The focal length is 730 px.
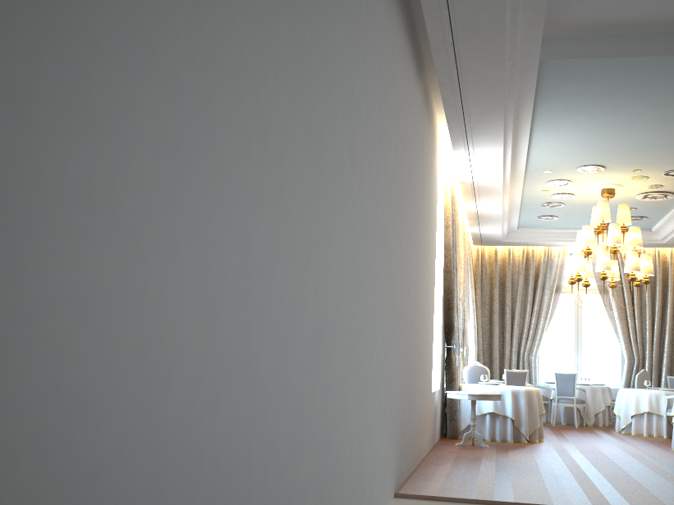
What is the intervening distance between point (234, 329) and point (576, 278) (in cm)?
1050

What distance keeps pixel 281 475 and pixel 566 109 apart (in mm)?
7113

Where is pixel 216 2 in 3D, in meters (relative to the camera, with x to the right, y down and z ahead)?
(-0.38, -0.79, 2.31)

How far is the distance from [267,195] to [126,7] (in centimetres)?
114

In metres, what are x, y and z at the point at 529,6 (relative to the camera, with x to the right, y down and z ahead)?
(1.66, -2.13, 6.30)

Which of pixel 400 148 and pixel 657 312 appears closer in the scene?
pixel 400 148

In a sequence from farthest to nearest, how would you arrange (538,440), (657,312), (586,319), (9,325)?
1. (586,319)
2. (657,312)
3. (538,440)
4. (9,325)

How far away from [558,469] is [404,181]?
4.04m

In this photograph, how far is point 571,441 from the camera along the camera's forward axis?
11.6 m

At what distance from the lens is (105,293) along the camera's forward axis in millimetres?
1689

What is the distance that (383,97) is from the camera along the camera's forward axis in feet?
18.1

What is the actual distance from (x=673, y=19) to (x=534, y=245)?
10561 millimetres

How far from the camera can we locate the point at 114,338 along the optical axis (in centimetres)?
173

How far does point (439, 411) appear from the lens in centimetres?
1115

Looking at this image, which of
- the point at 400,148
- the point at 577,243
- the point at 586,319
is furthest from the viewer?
the point at 586,319

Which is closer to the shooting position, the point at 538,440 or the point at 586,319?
the point at 538,440

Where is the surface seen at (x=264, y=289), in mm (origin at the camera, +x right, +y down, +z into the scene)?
(-278, 144, 2811)

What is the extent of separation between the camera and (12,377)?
137 centimetres

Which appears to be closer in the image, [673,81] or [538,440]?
[673,81]

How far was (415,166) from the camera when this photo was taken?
7593 mm

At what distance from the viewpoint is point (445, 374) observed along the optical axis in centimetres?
1185

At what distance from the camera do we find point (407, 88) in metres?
6.86

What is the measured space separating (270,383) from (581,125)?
772 cm
